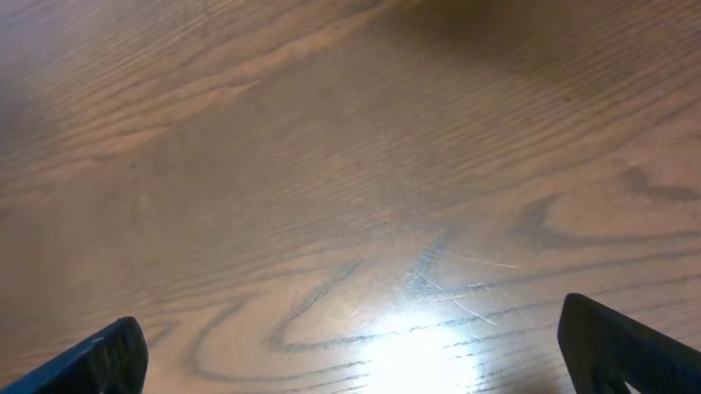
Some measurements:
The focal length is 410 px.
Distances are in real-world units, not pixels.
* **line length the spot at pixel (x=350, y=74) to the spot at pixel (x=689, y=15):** 24 centimetres
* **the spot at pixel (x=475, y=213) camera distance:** 31 centimetres
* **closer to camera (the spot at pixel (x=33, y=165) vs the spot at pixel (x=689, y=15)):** the spot at pixel (x=689, y=15)
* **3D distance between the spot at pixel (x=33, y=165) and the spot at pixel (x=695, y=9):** 62 centimetres
